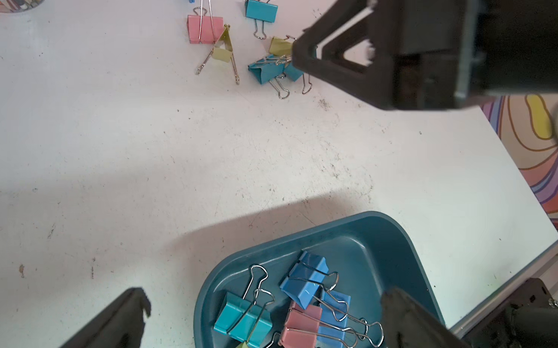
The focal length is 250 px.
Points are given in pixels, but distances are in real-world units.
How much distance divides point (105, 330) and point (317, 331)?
0.24 m

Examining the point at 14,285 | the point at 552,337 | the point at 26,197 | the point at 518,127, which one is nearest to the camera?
the point at 14,285

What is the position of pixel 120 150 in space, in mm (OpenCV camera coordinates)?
(-182, -25, 275)

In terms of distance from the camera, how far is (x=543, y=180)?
1.875ft

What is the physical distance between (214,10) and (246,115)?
184mm

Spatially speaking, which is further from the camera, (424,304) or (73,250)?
(424,304)

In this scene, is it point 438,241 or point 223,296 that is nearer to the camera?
point 223,296

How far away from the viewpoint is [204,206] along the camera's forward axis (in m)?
0.29

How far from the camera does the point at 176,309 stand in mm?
251

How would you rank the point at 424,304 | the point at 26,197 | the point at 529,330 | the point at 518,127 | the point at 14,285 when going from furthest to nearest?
the point at 518,127, the point at 529,330, the point at 424,304, the point at 26,197, the point at 14,285

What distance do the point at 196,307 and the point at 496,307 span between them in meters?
0.43

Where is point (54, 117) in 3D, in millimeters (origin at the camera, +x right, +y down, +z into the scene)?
(-250, -59, 260)

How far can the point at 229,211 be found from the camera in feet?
0.99

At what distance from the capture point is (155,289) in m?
0.25

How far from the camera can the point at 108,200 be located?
0.26 meters

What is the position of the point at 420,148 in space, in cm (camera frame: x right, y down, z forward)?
(24.3, -4.3, 45.5)

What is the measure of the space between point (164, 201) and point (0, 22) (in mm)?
283

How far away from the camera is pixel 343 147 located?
1.291 ft

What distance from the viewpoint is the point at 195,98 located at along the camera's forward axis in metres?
0.33

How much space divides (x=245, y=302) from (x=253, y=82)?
0.27 metres

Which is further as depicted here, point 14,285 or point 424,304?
point 424,304

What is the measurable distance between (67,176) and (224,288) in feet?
0.65

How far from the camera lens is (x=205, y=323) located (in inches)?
9.52
